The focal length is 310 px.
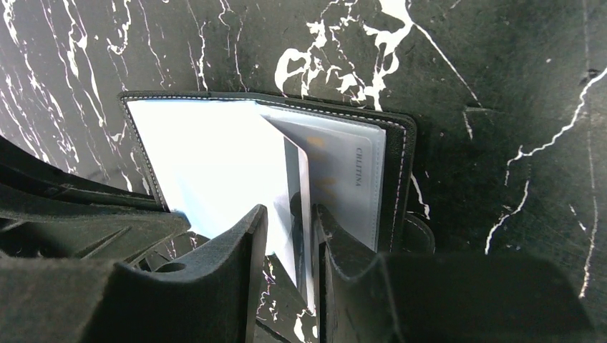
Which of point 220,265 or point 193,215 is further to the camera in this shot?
point 193,215

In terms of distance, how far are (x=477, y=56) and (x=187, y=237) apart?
247mm

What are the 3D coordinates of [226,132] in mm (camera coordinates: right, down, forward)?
(-39, -21, 155)

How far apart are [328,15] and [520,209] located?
9.6cm

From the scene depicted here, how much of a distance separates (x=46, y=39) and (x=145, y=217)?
0.624ft

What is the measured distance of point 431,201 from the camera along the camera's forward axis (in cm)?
12.2

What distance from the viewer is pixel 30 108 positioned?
1.169 feet

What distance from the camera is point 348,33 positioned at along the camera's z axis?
0.11 meters

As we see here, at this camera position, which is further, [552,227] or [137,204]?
[137,204]

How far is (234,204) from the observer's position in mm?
179

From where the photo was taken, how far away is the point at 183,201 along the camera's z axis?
19.9cm

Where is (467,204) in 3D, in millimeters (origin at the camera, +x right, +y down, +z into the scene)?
(60, 11, 114)

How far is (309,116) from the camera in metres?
0.13

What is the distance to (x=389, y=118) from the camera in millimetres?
115

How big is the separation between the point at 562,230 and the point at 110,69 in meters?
0.27

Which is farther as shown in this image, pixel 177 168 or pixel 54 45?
pixel 54 45

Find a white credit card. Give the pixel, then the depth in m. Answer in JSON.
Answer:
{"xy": [300, 187], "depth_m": 0.148}

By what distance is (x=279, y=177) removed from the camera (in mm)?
152

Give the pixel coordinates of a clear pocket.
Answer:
[347,183]
